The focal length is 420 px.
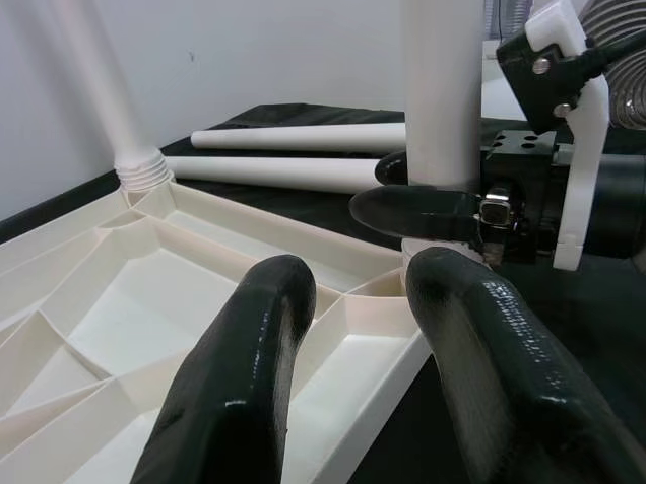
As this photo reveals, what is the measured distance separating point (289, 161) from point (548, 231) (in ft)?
0.907

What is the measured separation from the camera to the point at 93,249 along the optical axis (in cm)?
33.0

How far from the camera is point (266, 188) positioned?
1.452 feet

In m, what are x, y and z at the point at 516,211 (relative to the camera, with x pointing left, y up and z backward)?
(-0.083, 0.013, -0.176)

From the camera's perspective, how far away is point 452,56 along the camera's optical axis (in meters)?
0.168

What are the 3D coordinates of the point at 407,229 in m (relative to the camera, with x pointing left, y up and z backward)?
(-0.039, 0.006, -0.190)

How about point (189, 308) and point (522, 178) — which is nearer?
point (522, 178)

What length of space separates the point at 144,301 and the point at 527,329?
29.3 centimetres

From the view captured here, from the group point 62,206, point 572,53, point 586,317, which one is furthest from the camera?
point 62,206

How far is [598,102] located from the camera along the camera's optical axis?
0.476ft

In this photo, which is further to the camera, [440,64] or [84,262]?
[84,262]

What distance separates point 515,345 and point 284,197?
1.211ft

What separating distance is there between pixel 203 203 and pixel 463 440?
346 millimetres

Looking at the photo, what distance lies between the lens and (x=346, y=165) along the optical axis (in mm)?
371

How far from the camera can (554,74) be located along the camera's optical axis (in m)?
0.145

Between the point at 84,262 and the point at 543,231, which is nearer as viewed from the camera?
the point at 543,231

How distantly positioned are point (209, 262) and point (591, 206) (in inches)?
9.85

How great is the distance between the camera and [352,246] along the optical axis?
27.6 centimetres

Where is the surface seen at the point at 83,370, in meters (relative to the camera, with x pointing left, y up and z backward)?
(0.144, -0.077, -0.249)

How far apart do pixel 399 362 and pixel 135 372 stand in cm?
13.2

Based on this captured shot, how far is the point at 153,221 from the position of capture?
1.161ft

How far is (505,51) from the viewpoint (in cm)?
15.0

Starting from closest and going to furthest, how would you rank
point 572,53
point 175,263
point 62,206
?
point 572,53 → point 175,263 → point 62,206
